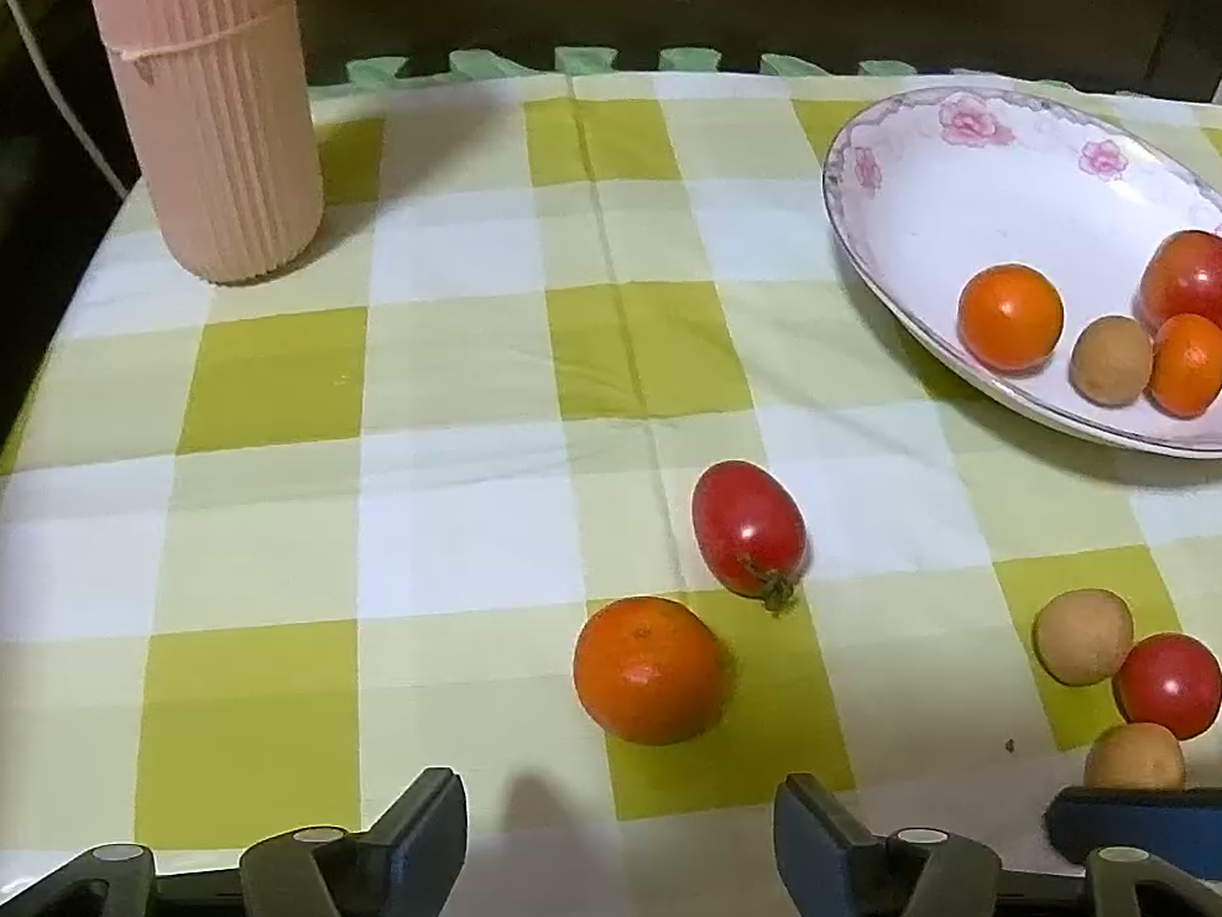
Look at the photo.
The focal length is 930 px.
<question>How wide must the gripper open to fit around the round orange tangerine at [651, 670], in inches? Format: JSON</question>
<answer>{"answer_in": 1.4}</answer>
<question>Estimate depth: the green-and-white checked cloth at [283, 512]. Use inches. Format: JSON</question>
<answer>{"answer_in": 9.3}</answer>
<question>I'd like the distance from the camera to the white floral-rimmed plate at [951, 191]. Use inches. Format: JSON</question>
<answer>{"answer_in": 12.2}</answer>
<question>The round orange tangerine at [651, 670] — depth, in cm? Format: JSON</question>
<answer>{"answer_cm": 19.2}</answer>
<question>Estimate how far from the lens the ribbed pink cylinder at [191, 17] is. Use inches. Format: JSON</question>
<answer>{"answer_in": 7.6}</answer>
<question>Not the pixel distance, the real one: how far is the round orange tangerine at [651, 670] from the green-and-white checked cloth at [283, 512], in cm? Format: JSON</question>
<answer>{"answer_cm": 11.2}</answer>
